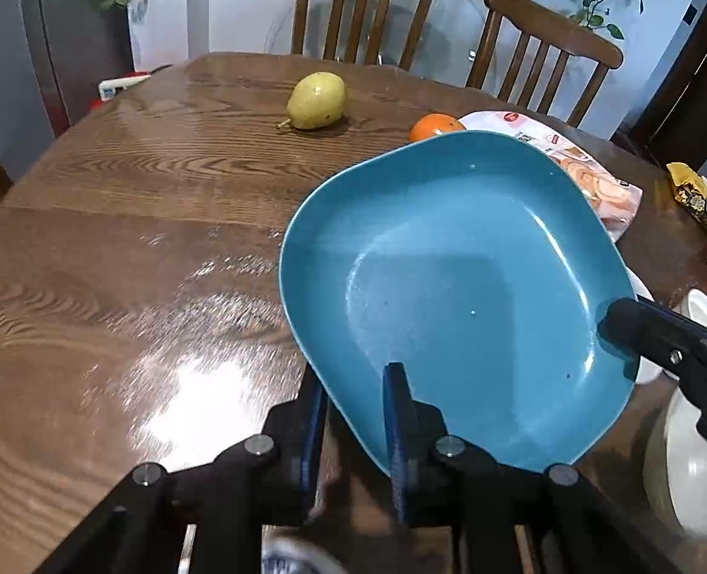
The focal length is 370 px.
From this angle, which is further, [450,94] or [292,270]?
[450,94]

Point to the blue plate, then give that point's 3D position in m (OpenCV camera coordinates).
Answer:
(456, 303), at (0.039, 0.007, 0.138)

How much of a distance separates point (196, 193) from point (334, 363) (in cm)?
23.4

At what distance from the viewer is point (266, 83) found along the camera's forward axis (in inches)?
15.85

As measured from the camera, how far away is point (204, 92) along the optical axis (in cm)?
37.5

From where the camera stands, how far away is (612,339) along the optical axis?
0.409ft

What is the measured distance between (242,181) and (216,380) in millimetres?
176

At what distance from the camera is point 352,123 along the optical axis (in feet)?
1.24

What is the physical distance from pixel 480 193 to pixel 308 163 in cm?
22.2

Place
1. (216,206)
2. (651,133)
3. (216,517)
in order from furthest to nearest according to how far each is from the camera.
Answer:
1. (651,133)
2. (216,206)
3. (216,517)

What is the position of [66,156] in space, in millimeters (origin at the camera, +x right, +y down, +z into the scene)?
(-307, -137, 291)

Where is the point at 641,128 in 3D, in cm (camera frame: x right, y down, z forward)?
(269.4, -148.2, 246.4)

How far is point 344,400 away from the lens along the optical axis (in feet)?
0.39

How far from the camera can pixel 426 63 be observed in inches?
45.93

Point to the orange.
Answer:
[435,126]

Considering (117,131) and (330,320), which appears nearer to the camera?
(330,320)

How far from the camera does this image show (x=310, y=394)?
10.1cm

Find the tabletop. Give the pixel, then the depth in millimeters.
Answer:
(117,261), 242 millimeters

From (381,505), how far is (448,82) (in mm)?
1411

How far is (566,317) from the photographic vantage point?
13.6cm
